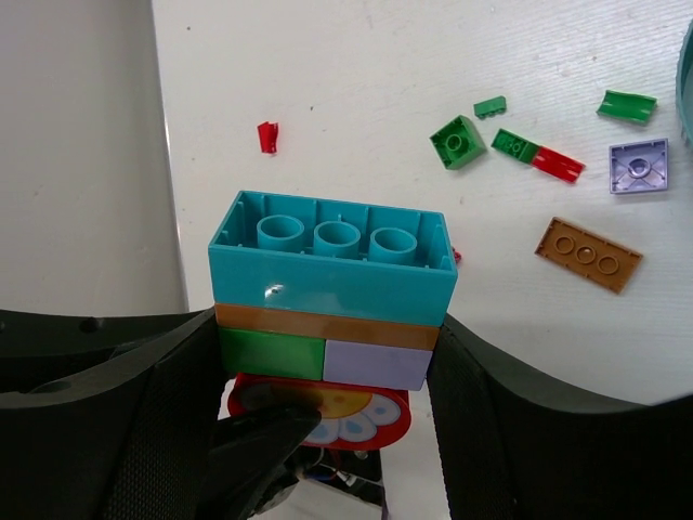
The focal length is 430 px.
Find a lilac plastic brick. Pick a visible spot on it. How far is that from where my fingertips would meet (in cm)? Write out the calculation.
Where the fingertips would meet: pixel (328, 313), depth ≈ 14.9 cm
Lilac plastic brick: pixel (639, 163), depth ≈ 28.2 cm
Forward = object depth - fingertip depth = 28.2 - 14.9 = 13.3 cm
Right of the fingertips ≈ 20.3 cm
Down from the fingertips ≈ -8.6 cm
Straight-line distance = √(forward² + right² + down²) = √(13.3² + 20.3² + (-8.6)²) = 25.7 cm
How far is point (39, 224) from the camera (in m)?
0.571
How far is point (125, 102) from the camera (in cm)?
67.0
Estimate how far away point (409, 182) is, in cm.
40.0
